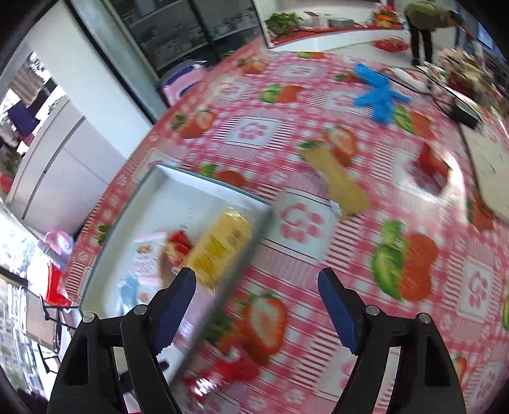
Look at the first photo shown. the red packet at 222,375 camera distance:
14.2 cm
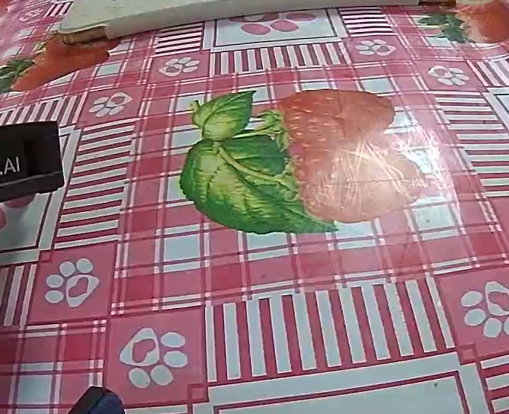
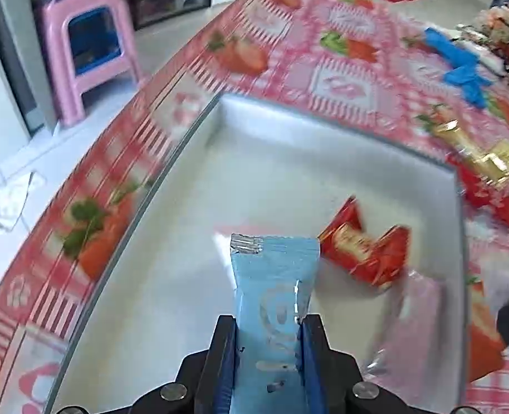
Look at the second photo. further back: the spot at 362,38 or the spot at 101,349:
the spot at 362,38
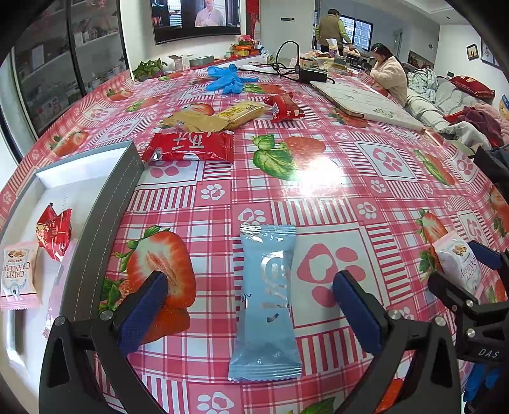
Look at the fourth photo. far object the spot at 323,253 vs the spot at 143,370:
the spot at 323,253
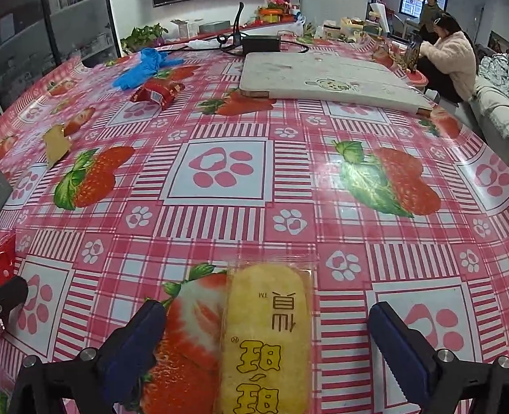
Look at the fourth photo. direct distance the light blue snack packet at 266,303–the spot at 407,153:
29.1 cm
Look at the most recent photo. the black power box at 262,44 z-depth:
36.2 cm
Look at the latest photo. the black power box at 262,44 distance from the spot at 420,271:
41.7 cm
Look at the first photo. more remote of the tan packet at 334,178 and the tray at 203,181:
the tray
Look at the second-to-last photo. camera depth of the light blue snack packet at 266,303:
9.6 cm
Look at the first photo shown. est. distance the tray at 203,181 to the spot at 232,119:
15.8 cm
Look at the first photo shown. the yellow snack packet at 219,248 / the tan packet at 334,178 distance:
14.1 cm
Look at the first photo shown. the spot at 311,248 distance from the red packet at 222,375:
16.4 cm
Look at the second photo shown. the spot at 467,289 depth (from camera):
12.6 cm
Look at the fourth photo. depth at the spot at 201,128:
19.1 cm
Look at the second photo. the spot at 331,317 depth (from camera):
12.6 cm
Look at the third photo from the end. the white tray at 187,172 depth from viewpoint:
24.8 cm
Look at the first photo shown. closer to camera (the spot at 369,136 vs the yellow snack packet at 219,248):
the yellow snack packet at 219,248
